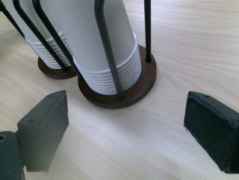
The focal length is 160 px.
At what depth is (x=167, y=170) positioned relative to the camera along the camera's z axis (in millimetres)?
152

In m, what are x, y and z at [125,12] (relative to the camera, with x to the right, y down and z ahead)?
(0.006, -0.070, 0.147)

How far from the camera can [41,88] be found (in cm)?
24.5

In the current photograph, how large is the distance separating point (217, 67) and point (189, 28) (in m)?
0.082

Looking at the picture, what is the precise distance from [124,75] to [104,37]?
0.200 ft

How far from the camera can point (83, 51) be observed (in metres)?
0.148

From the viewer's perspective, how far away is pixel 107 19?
128 millimetres

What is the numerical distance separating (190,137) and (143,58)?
11.2 centimetres

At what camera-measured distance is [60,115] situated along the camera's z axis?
88 mm

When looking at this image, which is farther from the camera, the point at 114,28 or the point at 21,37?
the point at 21,37

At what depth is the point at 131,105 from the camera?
0.196 m

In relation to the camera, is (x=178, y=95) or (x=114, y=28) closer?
(x=114, y=28)

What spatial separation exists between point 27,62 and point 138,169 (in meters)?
0.263

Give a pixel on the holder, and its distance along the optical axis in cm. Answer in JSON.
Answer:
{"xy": [118, 88], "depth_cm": 17.3}

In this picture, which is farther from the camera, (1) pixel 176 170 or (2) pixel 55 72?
(2) pixel 55 72

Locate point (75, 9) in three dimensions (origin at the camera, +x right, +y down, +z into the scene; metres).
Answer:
(-0.032, -0.059, 0.117)

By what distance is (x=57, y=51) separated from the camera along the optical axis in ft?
0.710

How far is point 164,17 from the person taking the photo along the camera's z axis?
277mm
